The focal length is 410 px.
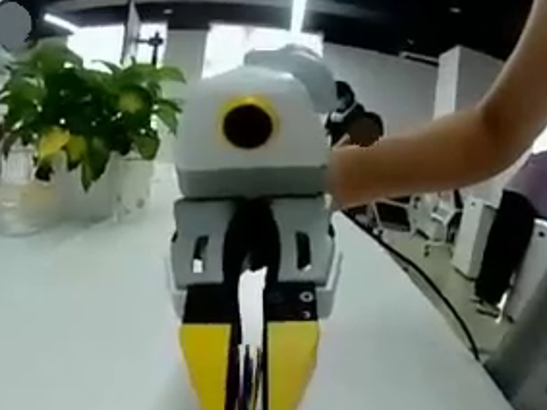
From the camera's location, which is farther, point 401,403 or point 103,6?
point 103,6

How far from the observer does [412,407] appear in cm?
26.8

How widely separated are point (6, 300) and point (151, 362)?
0.189m

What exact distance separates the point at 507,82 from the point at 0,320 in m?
0.542

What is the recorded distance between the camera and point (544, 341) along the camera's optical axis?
30.1cm

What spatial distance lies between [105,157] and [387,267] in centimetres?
49.6

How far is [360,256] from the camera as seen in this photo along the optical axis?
0.679 metres

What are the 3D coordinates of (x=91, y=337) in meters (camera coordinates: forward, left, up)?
(0.304, 0.152, -0.106)

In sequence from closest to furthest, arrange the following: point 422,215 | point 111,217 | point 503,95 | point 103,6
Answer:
1. point 503,95
2. point 111,217
3. point 422,215
4. point 103,6

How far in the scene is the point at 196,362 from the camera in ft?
0.463

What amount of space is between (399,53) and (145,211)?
5740 mm

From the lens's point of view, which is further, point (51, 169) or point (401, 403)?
point (51, 169)

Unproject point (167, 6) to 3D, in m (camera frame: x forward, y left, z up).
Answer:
(5.465, 1.503, 3.020)

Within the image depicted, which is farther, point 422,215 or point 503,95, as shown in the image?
point 422,215

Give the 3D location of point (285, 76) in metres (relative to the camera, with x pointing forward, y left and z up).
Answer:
(0.197, -0.006, 0.064)

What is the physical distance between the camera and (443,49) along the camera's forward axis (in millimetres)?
5203

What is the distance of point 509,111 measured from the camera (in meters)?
0.362

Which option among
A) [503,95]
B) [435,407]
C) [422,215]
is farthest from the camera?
[422,215]

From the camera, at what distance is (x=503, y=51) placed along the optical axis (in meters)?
4.564

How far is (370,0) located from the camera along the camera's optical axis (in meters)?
4.428

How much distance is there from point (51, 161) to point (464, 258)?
382.9 centimetres

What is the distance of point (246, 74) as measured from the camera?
198mm

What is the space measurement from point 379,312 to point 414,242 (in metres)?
4.385
